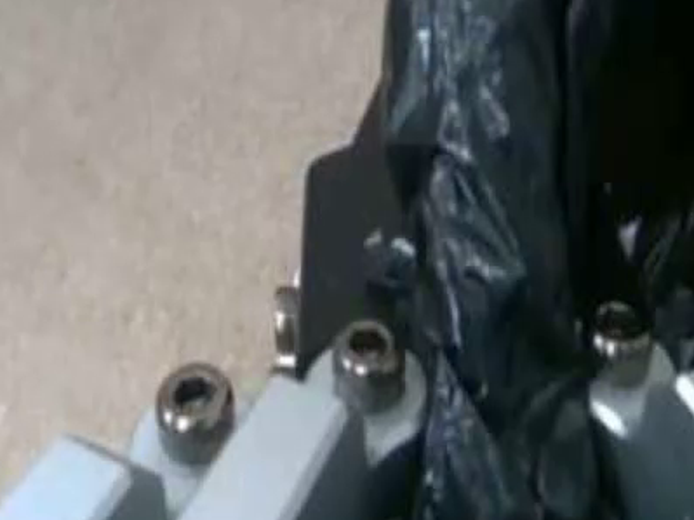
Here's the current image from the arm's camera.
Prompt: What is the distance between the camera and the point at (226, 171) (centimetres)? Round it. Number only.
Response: 56

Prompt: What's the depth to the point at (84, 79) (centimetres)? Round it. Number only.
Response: 61

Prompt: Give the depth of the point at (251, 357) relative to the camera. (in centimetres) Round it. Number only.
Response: 50

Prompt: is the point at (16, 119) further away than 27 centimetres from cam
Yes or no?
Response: yes

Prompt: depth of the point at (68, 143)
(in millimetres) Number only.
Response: 589

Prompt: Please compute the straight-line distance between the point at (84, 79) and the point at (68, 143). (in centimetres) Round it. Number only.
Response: 4

